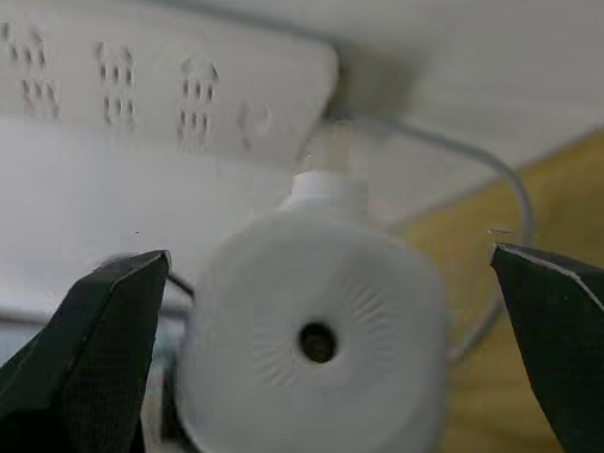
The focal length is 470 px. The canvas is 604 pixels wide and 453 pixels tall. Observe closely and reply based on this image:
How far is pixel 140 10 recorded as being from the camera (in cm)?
20.6

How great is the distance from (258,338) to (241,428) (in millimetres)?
18

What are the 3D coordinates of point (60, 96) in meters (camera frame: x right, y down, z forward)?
(-0.129, -0.069, 0.242)

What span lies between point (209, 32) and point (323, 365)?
0.17 metres

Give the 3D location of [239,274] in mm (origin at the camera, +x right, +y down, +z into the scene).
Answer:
(-14, 10, 102)

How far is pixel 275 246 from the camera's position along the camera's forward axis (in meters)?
0.10

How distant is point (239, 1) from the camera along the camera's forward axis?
0.21 meters

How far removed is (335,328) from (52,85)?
0.21m

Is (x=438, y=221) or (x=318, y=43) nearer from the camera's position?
(x=318, y=43)

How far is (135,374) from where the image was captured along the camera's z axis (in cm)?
8.2

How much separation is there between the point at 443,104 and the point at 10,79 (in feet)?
0.77

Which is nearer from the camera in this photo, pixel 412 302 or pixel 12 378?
pixel 12 378

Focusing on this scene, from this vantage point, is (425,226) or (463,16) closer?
(463,16)

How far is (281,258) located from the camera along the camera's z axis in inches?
4.02

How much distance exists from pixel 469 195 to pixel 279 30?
22.3 centimetres

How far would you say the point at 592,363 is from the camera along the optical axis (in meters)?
0.07

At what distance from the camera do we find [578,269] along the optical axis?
3.11 inches

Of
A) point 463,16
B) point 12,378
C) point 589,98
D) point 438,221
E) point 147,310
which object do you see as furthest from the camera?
point 438,221

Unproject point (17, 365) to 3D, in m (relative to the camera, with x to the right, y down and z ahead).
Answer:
(-0.038, 0.019, 0.062)

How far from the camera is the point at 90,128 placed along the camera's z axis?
265 millimetres

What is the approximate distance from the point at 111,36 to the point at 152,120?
5.7cm

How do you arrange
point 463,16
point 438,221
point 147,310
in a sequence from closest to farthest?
point 147,310 → point 463,16 → point 438,221

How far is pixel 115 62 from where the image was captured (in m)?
0.22
